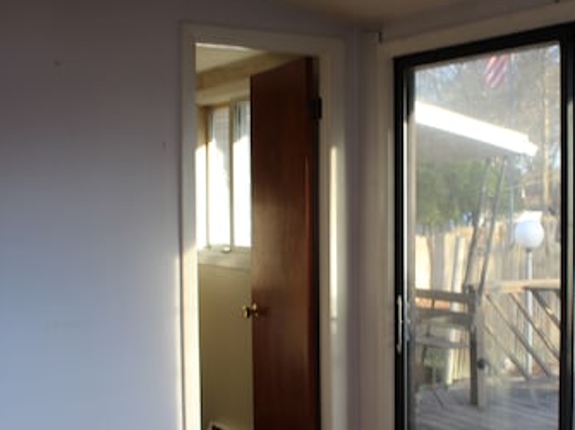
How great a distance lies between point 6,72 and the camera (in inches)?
125

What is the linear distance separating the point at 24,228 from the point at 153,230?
1.56ft

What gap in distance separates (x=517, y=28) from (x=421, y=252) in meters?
1.03

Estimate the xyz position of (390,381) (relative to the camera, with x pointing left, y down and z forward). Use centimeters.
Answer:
(-44, 72, 362)

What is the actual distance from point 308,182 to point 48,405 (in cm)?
141

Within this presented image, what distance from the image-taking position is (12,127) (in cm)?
318

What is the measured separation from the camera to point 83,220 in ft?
10.8

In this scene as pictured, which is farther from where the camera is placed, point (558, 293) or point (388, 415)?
point (388, 415)

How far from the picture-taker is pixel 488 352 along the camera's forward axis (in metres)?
3.24

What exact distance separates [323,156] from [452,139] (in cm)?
63

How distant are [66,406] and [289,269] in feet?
3.80

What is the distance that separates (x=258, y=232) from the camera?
417cm

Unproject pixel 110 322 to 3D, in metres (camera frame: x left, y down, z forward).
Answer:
(0.67, 0.42, 3.33)

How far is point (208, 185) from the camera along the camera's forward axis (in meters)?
4.98

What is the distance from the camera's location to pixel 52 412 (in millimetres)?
3230

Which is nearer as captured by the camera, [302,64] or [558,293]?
[558,293]

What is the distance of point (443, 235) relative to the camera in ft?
11.3

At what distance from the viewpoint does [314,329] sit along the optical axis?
3787 millimetres

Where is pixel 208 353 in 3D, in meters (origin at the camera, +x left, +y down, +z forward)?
(0.46, 0.81, 5.02)

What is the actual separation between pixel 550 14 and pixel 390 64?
0.89 meters
